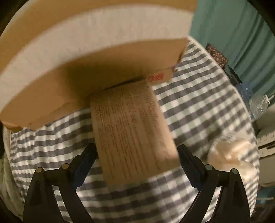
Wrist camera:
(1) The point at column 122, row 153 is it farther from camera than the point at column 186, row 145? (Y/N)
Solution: N
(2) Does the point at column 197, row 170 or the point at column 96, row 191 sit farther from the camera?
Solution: the point at column 96, row 191
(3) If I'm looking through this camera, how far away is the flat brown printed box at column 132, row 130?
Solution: I'd estimate 8.7cm.
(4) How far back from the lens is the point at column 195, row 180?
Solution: I'd say 6.3cm.
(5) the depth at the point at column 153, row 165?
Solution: Somewhere near 7.7cm.
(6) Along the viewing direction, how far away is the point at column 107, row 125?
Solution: 8.9cm.
